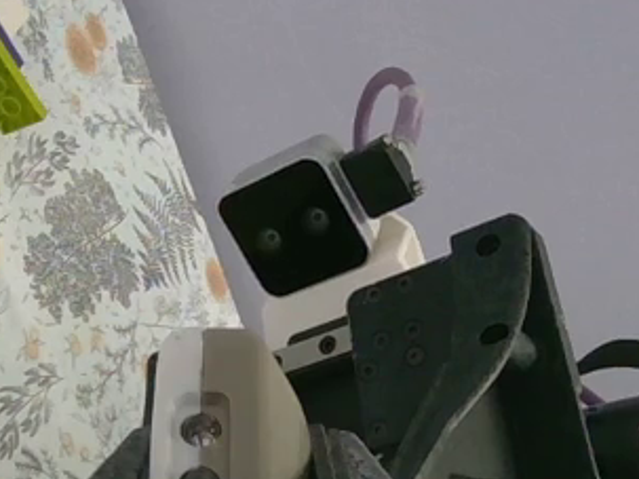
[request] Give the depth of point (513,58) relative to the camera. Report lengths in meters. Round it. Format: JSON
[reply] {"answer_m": 0.78}
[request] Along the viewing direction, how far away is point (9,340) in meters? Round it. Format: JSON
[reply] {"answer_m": 0.52}
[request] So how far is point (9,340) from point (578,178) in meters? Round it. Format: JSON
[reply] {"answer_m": 0.49}
